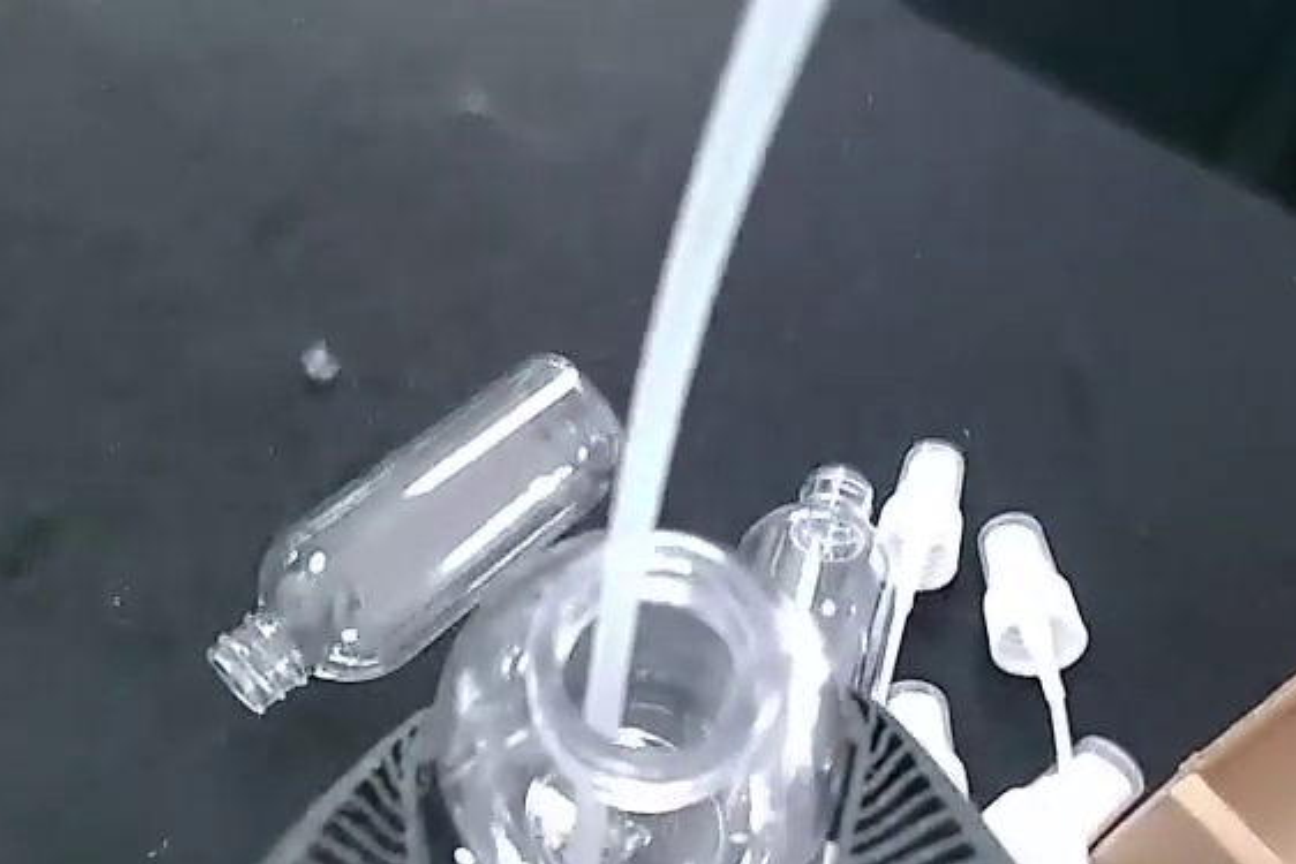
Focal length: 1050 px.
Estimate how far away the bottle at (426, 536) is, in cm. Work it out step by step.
Real span ≈ 11.5 cm
Edge pixels: (226, 684), (607, 404)
Apparent span = √((607 - 226)² + (684 - 404)²) = 473 px
Depth = focal length × real span / apparent span = 1050 × 11.5 / 473 = 25.5 cm
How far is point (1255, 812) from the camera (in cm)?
25.5
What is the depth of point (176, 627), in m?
0.247
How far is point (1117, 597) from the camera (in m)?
0.280
